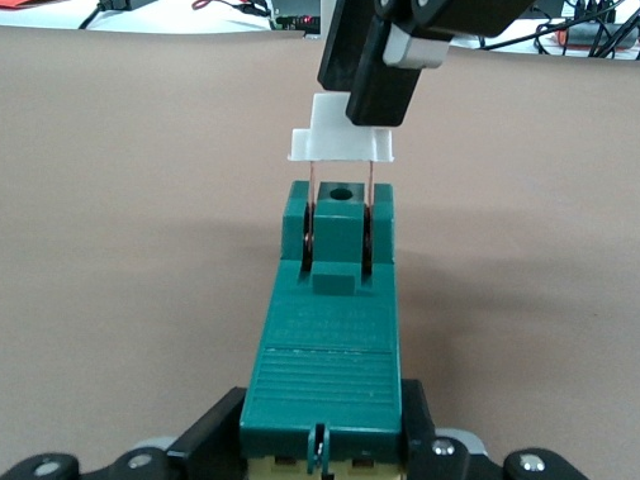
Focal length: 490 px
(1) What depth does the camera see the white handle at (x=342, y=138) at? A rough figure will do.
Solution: about 17 centimeters
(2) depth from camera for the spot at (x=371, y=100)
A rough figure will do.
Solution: about 16 centimeters
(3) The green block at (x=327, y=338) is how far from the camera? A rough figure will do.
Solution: about 15 centimeters
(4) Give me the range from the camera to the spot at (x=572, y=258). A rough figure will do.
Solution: about 22 centimeters
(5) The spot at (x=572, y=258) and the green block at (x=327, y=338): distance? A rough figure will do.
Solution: about 14 centimeters
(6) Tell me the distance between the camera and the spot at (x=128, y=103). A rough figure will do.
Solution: about 38 centimeters
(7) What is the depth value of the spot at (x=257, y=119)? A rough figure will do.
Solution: about 36 centimeters
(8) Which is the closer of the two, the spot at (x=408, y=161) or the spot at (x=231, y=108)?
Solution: the spot at (x=408, y=161)
